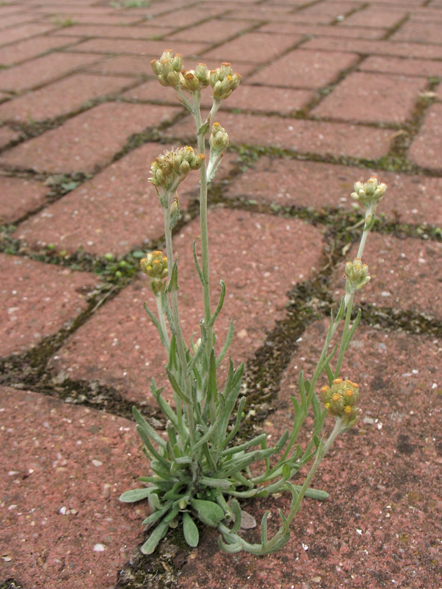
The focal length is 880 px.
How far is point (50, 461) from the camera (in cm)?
46.8
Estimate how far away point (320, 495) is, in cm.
44.1
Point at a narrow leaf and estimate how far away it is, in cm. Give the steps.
Pixel: (198, 263)
Edges: (195, 237), (203, 285)
Apparent size = √((203 - 195)² + (285 - 237)²) = 49 px
Real size ≈ 2.2 cm
Distance = focal length × real size / apparent size = 880 × 2.2 / 49 = 39.5 cm
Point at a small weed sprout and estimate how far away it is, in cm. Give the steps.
Pixel: (191, 368)
Edges: (212, 71), (236, 548)
Apparent size = √((236 - 212)² + (548 - 71)²) = 478 px
Real size ≈ 23.2 cm
Distance = focal length × real size / apparent size = 880 × 23.2 / 478 = 42.7 cm
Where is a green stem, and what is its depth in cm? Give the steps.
Pixel: (177, 324)
Edges: (168, 197), (191, 445)
Apparent size = √((191 - 168)² + (445 - 197)²) = 249 px
Real size ≈ 11.2 cm
Distance = focal length × real size / apparent size = 880 × 11.2 / 249 = 39.6 cm
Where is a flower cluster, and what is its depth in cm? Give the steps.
Pixel: (195, 76)
Edges: (151, 65), (237, 85)
Apparent size = √((237 - 151)² + (85 - 65)²) = 88 px
Real size ≈ 3.7 cm
Distance = focal length × real size / apparent size = 880 × 3.7 / 88 = 37.0 cm
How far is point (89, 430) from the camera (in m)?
0.486
